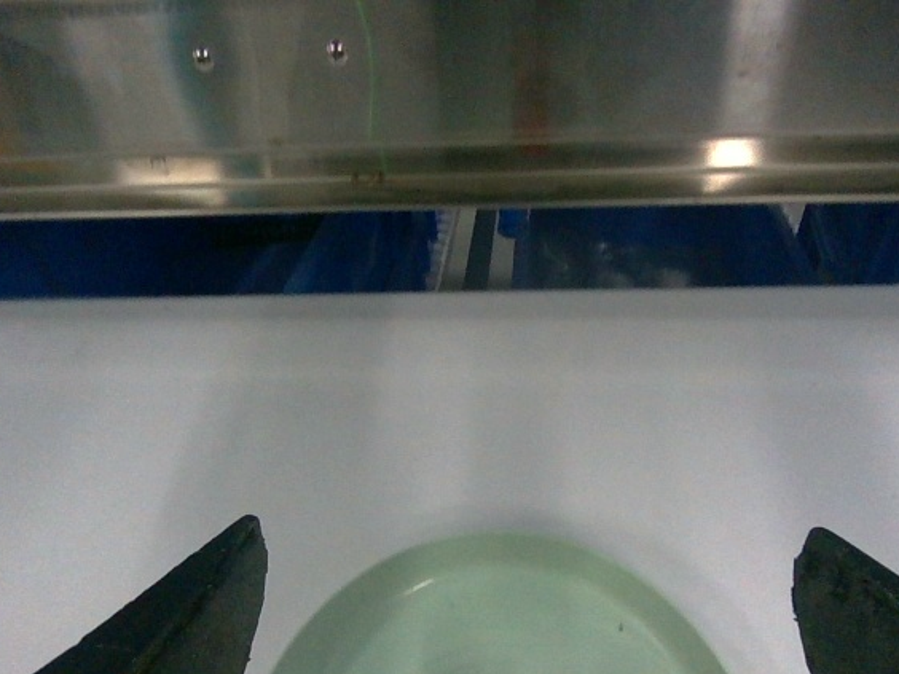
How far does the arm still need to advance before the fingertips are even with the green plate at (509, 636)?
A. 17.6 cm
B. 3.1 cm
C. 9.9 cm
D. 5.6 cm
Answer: C
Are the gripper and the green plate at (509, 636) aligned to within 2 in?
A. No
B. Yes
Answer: A
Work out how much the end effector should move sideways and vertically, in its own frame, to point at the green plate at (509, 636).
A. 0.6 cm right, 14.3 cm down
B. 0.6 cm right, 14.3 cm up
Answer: A
